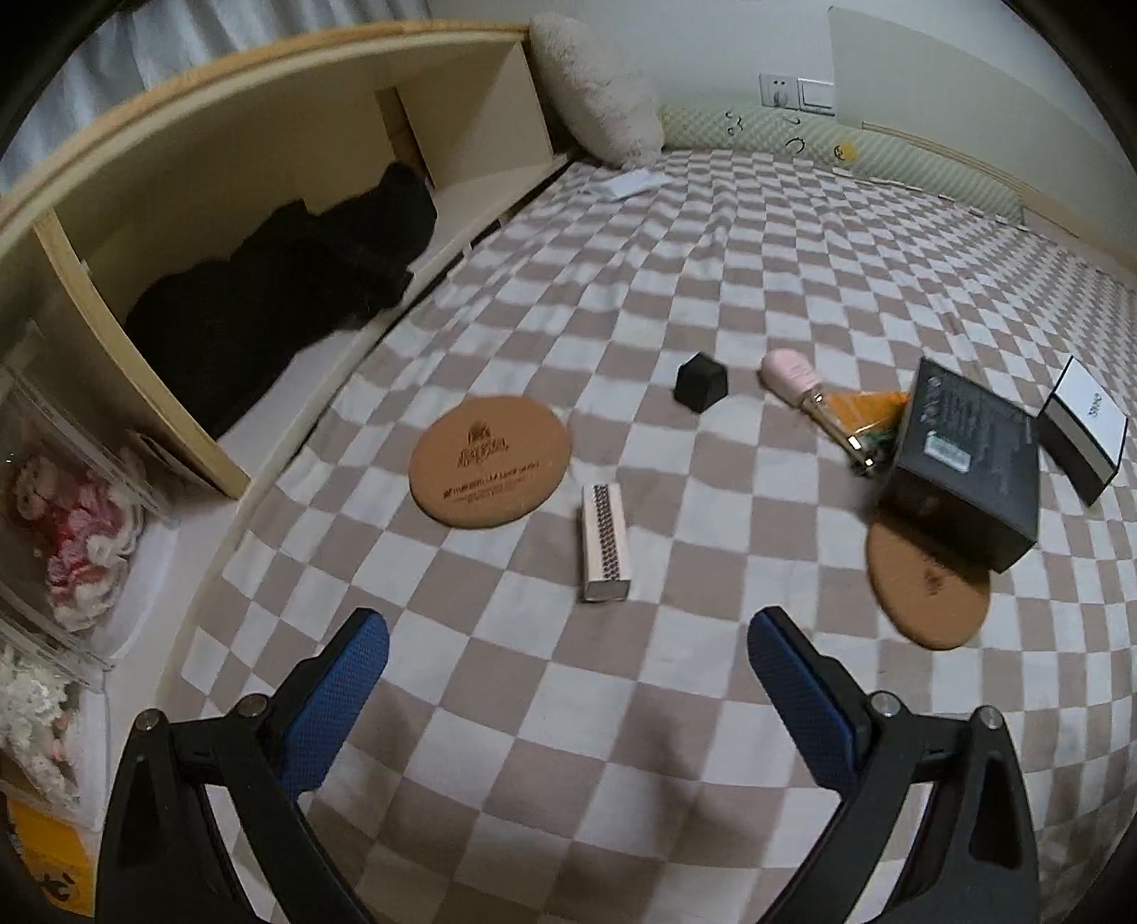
Operator: For the pink brush near (x=787, y=373) and the black box near (x=937, y=485), which is farther from the camera?
Robot: The pink brush
Operator: What's the z-distance of the cork coaster near (x=487, y=463) from the camera, in centimeters?
Robot: ~24.5cm
Operator: What's the camera's distance to the small black cube near (x=701, y=383), in centimeters?
Robot: ~25.4cm
Operator: What's the actual width across the cork coaster near (x=487, y=463), in centimeters?
Robot: ~9.5cm
Operator: Not the pixel distance, the real one: how far is the pink brush near (x=787, y=373) from the cork coaster near (x=487, y=463), in centimeters?
Robot: ~19.9cm
